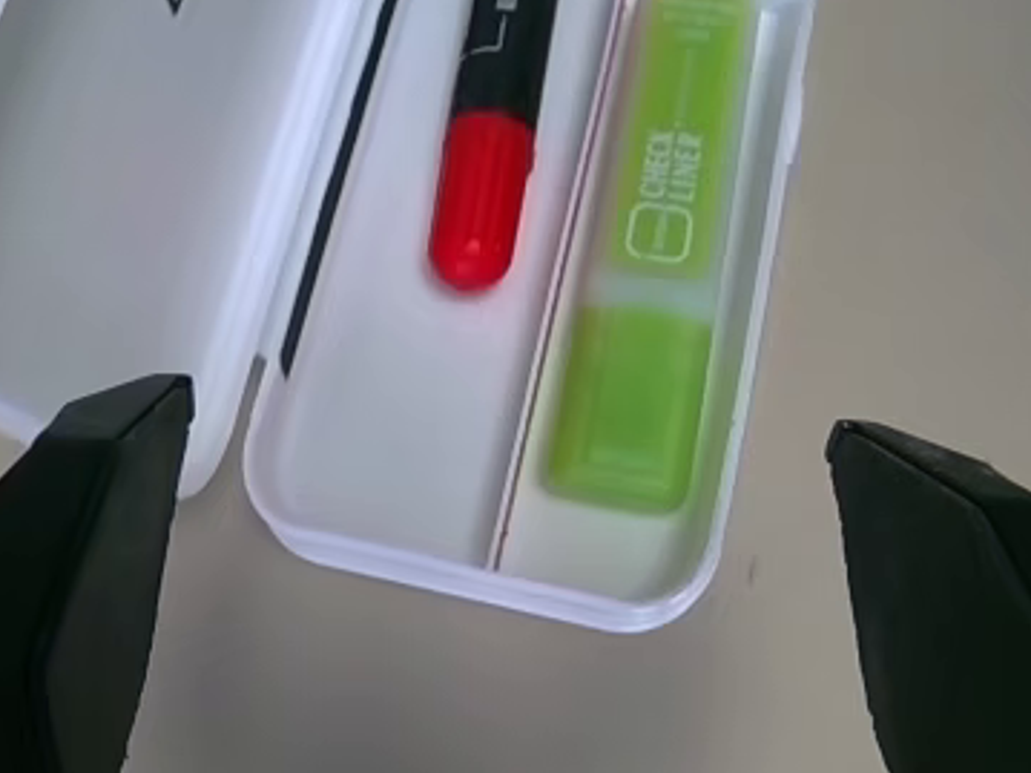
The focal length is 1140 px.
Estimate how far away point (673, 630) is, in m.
0.20
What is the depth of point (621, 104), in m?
0.23
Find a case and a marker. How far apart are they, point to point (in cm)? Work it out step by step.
Case: at (162, 156), depth ≈ 18.5 cm
Marker: at (486, 162), depth ≈ 22.1 cm
Difference across the image ≈ 5.5 cm
Depth difference = 22.1 − 18.5 = 3.6 cm
Straight-line distance = √(difference across the image² + depth difference²) = √(5.5² + 3.6²) = 6.6 cm
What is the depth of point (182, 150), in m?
0.19
